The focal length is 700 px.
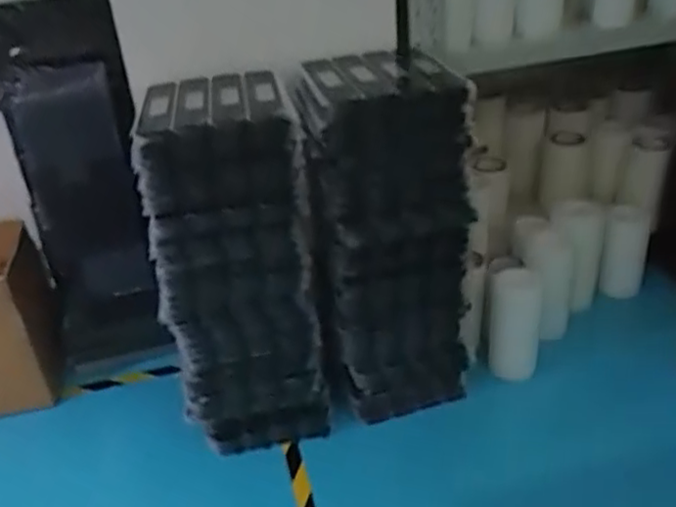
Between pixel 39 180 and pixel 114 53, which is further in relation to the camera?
pixel 39 180

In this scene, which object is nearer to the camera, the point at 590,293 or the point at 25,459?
the point at 25,459

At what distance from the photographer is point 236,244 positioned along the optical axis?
149.7 cm

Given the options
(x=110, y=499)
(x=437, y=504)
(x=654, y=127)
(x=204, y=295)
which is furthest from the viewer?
(x=654, y=127)

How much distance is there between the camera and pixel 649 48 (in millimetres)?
2292

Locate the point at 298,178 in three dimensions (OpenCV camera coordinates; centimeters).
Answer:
(-8.1, -15.4, 143.3)

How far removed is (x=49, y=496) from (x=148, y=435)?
1.189 ft

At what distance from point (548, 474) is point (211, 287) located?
931mm

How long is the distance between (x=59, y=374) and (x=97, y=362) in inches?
5.69

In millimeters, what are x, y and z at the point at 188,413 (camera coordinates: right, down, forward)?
(-369, 395, 1708)

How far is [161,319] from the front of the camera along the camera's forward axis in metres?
1.550

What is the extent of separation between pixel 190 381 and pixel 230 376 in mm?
102

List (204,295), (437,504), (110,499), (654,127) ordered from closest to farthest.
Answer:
(204,295)
(437,504)
(110,499)
(654,127)

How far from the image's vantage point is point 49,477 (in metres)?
2.034

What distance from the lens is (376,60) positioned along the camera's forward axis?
5.133ft

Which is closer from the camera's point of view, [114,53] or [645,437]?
[645,437]

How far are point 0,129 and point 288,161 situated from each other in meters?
1.309

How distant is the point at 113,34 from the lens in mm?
1801

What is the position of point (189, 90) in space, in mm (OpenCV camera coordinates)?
(-342, -374, 1591)

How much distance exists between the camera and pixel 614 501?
1.564 meters

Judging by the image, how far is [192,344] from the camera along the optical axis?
5.391ft

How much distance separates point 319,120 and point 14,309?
1.208 m

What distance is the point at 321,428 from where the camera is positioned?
5.883 ft
